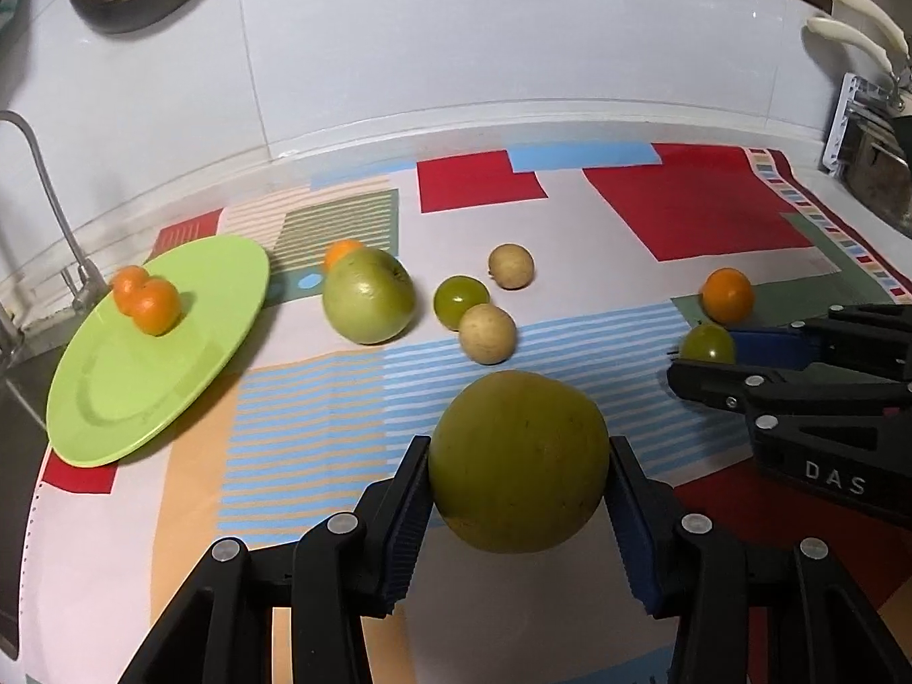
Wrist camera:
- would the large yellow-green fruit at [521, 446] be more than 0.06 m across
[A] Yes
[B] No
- B
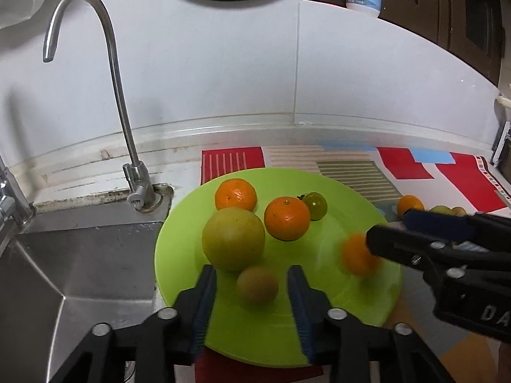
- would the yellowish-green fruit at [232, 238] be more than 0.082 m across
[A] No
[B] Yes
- A
